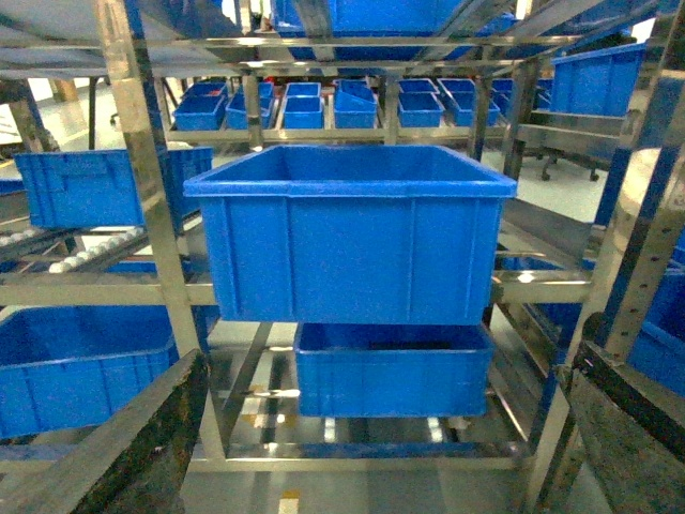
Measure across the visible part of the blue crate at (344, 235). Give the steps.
Physical size ~ 31.8 cm
Endpoints: (207, 235), (497, 235)
Size in the image = 497 - 207 = 290 px
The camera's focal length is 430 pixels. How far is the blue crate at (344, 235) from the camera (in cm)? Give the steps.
Distance = focal length * physical size / size in the image = 430 * 31.8 / 290 = 47.2 cm
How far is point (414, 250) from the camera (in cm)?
47.2
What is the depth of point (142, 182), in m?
0.57
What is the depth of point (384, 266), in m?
0.48
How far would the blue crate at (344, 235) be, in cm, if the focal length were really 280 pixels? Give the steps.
Distance = focal length * physical size / size in the image = 280 * 31.8 / 290 = 30.7 cm
